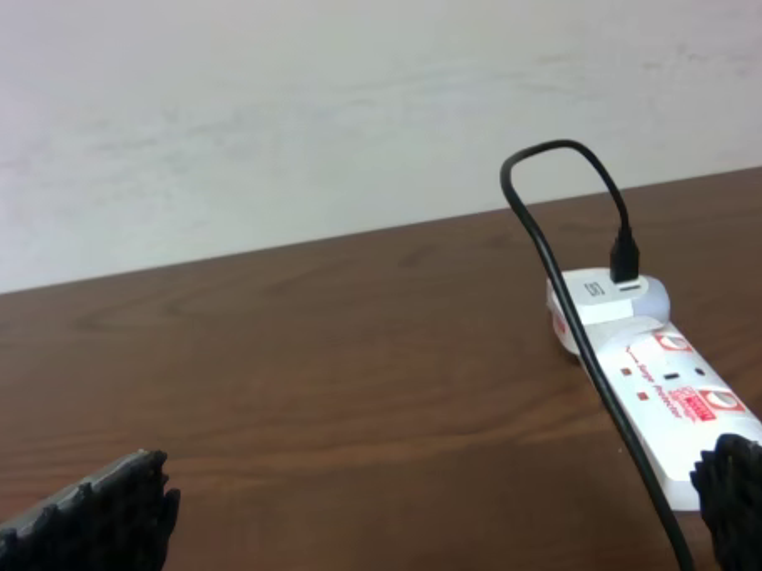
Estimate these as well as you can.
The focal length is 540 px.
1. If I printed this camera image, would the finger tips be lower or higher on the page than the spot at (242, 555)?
Higher.
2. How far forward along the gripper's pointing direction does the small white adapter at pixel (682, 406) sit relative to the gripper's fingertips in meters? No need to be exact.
0.17 meters.
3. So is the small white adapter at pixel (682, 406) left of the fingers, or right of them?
Right.
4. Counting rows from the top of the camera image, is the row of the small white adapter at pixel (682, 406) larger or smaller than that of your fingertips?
Smaller.
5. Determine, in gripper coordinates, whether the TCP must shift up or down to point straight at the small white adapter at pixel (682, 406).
Down.
